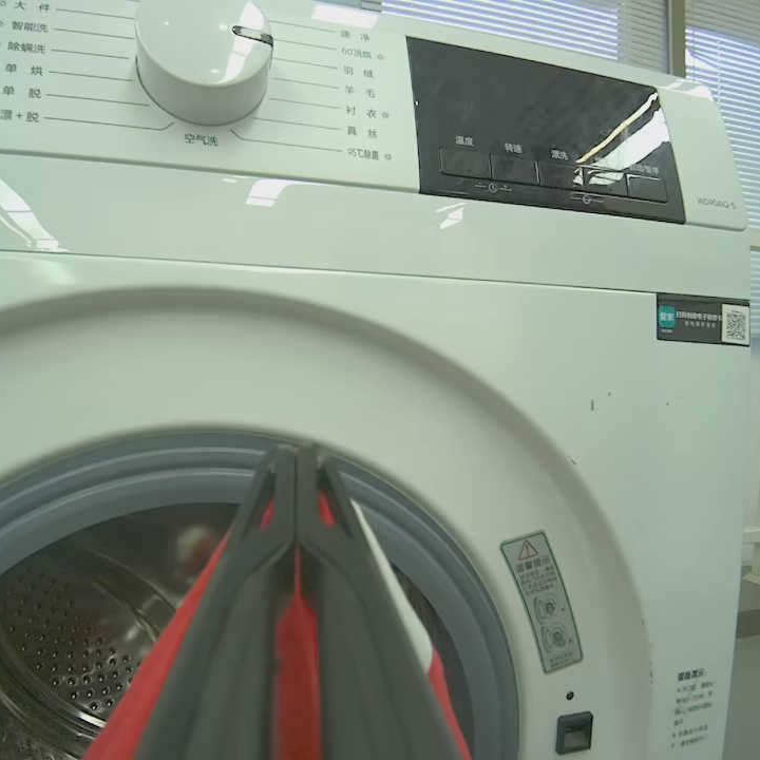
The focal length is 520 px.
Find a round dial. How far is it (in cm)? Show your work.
Position in the image: (204, 59)
Edge pixels: (136, 62), (271, 62)
Span in the image = 271 - 136 = 135 px
Actual span ~ 5.2 cm
Distance from the camera = focal length * actual span / span in the image = 520 * 5.2 / 135 = 20.0 cm
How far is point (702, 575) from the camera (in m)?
0.254
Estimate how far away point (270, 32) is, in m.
0.206
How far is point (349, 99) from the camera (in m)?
0.216
